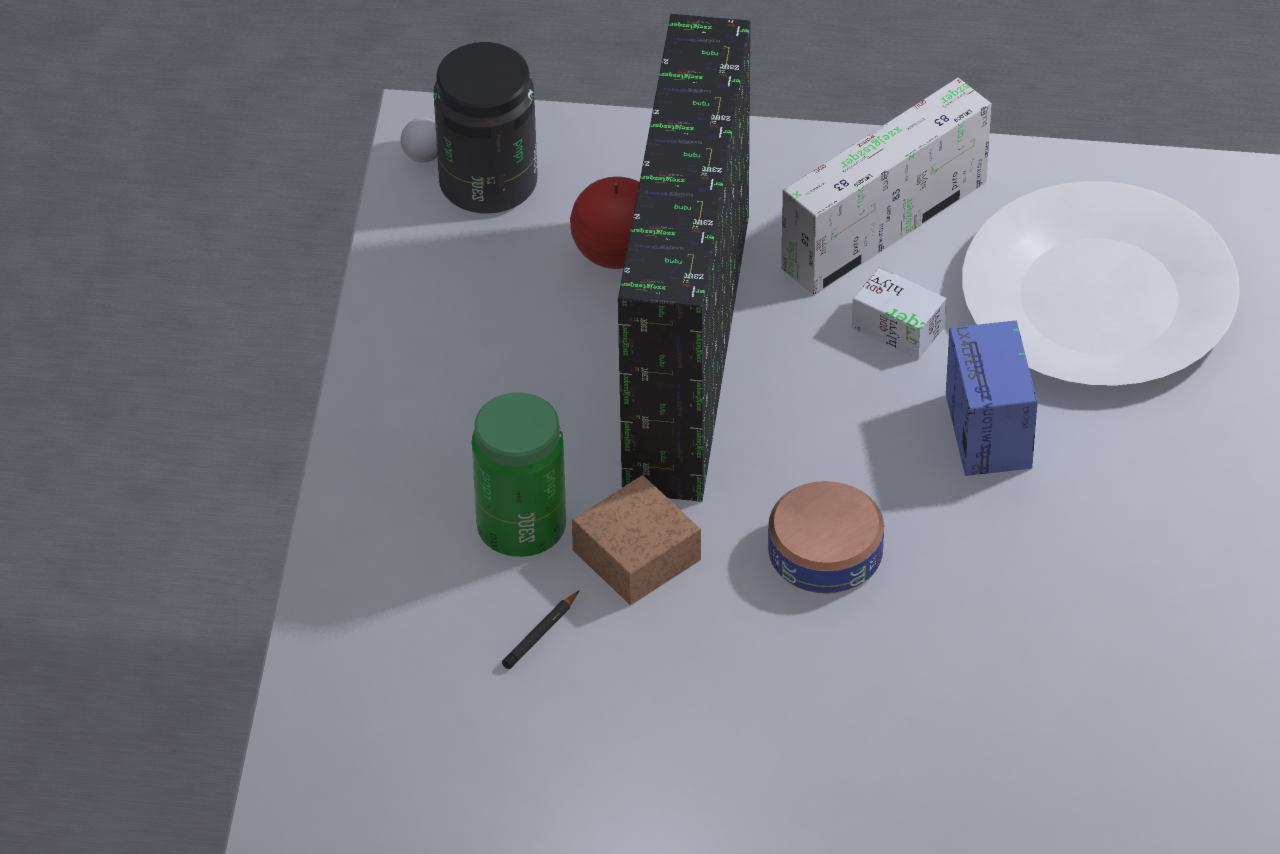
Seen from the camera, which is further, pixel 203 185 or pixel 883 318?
pixel 203 185

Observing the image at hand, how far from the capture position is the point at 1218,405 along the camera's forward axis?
3.617 m

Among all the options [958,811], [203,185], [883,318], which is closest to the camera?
[958,811]

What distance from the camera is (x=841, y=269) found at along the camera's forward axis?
12.136 feet

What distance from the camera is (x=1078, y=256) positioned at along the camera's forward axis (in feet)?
12.183

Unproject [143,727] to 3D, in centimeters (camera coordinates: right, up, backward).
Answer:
(-44.1, -26.7, -423.9)

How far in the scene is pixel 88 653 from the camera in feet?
14.087

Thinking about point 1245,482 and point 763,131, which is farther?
point 763,131

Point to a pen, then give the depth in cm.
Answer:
(538, 632), 347.1 cm

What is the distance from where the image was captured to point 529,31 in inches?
189.22

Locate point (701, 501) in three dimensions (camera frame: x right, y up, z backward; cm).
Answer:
(4.6, -5.6, -356.0)

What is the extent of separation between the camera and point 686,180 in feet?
11.405

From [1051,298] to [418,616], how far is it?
0.569m

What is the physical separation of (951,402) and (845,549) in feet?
0.590

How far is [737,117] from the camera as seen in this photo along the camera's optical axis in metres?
3.549

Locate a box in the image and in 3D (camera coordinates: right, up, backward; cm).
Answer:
[991, 398], at (25.9, 2.1, -352.2)

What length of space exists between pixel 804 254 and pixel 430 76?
1.165 metres

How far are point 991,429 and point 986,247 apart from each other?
8.60 inches

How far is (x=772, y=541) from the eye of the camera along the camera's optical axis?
3.495 m
